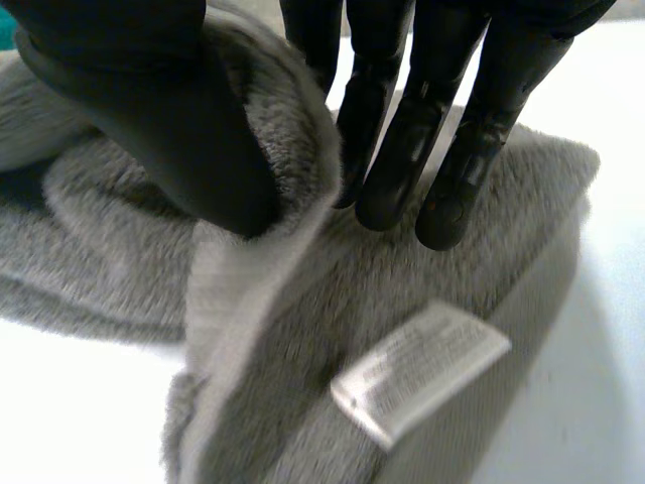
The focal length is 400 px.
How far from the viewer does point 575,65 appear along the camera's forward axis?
0.362m

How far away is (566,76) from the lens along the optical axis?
0.338 metres

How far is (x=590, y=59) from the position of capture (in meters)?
0.369

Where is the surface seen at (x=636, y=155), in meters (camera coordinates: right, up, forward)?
(0.174, 0.046, 0.216)

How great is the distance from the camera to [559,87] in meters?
0.319

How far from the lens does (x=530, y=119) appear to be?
0.900 ft

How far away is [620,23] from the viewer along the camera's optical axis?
1.557 feet

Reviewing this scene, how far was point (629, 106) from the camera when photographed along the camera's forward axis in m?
0.269

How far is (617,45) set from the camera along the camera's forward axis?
1.303 feet

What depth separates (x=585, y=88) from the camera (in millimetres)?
309
